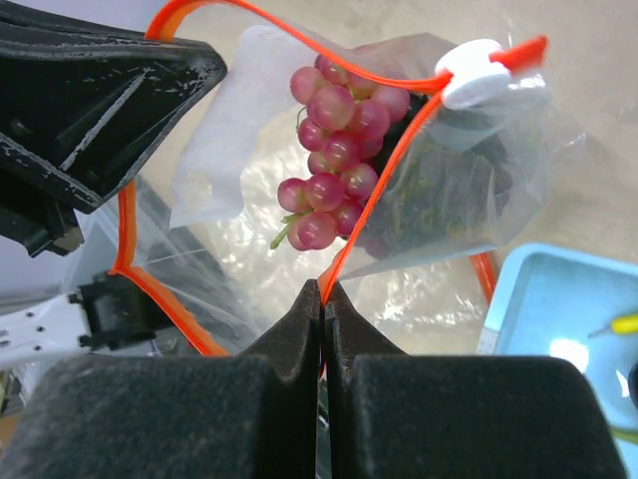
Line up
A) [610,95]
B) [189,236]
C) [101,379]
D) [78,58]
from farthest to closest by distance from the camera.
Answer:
1. [189,236]
2. [610,95]
3. [78,58]
4. [101,379]

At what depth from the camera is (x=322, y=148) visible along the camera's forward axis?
178mm

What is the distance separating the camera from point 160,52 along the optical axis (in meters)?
0.149

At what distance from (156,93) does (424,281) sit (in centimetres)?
28.8

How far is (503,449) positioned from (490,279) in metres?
0.337

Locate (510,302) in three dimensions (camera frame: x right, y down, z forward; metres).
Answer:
(0.131, 0.041, 0.275)

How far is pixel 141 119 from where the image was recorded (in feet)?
0.527

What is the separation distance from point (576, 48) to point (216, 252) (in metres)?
0.436

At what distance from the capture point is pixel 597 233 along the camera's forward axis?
30.2 centimetres

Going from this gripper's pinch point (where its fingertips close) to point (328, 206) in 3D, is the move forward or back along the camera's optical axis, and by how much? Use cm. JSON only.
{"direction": "forward", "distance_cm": 3.0}

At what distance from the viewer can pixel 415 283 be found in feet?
1.245

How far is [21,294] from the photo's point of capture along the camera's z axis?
0.685 m

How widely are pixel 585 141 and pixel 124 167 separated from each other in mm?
324

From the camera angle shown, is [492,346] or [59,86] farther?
[492,346]

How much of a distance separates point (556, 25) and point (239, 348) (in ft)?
1.533

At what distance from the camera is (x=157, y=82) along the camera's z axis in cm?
15.5

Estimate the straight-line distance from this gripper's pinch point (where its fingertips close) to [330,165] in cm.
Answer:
5.9

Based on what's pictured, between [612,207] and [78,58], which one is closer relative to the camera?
[78,58]

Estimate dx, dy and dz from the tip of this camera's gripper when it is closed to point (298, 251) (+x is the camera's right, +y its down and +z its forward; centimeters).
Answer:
(-3.0, -0.8, 30.0)

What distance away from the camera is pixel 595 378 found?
30.4 cm

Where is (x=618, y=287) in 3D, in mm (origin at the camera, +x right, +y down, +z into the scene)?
(222, 33, 293)

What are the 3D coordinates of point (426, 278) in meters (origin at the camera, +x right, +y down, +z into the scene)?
(0.096, 0.032, 0.373)

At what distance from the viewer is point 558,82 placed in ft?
1.019

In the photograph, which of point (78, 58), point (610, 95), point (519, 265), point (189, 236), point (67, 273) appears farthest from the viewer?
point (67, 273)

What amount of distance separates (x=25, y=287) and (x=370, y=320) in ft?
2.099

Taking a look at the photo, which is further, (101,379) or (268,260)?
(268,260)

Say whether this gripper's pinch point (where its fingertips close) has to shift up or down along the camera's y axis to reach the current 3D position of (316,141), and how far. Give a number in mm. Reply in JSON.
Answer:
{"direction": "up", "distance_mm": 63}
